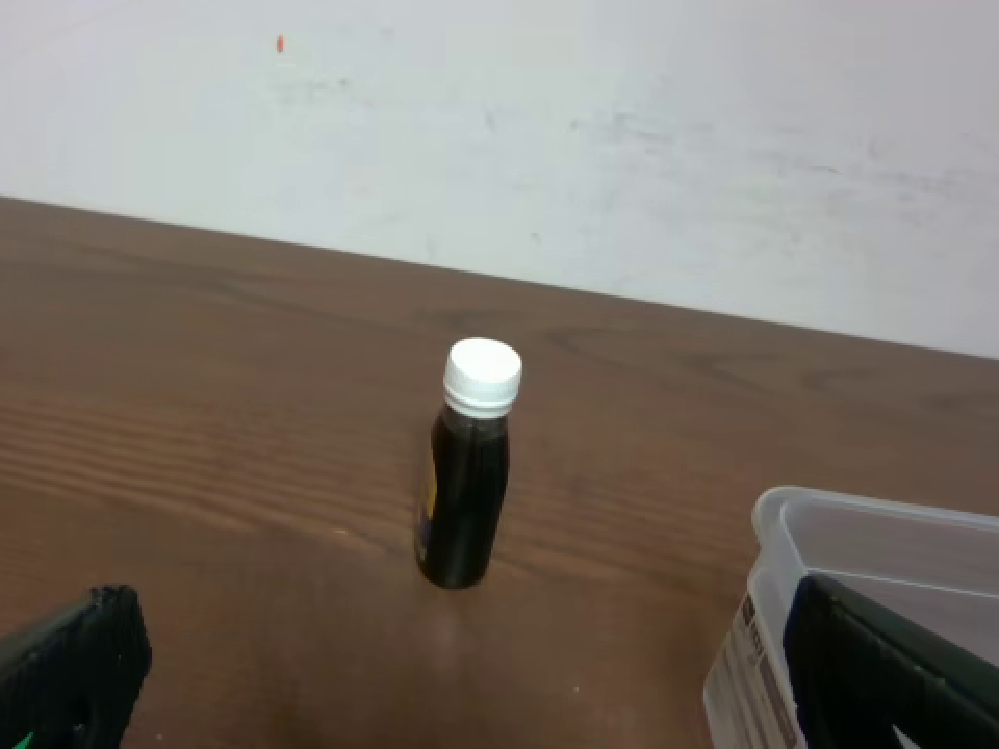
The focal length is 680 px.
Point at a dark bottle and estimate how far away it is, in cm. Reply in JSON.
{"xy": [471, 440], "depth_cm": 27.0}
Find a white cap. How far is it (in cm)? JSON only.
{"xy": [483, 365], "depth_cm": 26.2}
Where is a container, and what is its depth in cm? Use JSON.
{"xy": [997, 581], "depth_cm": 24.7}
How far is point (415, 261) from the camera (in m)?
0.624
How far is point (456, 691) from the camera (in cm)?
26.6
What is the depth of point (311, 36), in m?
0.535
